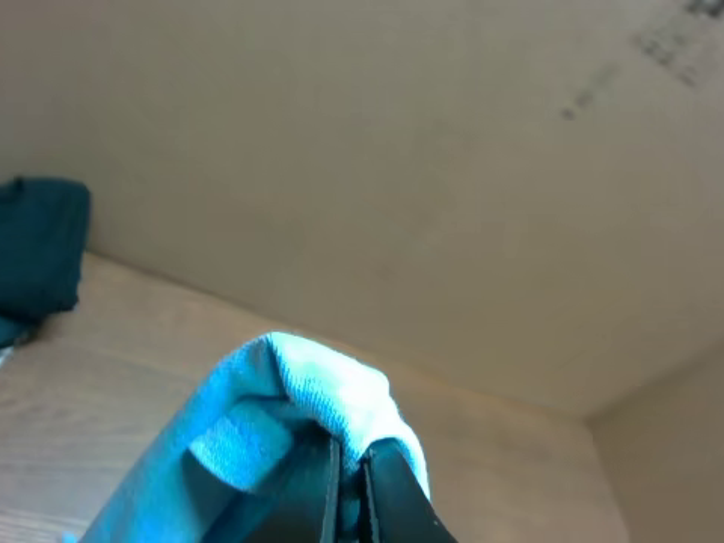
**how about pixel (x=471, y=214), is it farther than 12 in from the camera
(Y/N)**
Y

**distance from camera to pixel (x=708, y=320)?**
34.3 in

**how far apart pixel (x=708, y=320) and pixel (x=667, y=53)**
21.2 in

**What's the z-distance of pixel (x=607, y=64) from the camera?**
21.7 in

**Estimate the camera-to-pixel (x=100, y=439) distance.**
23.3 in

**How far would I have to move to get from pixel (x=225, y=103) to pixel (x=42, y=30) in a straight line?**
8.0 in

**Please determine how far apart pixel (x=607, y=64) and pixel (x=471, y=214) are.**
9.6 in

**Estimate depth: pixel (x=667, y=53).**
21.4 in

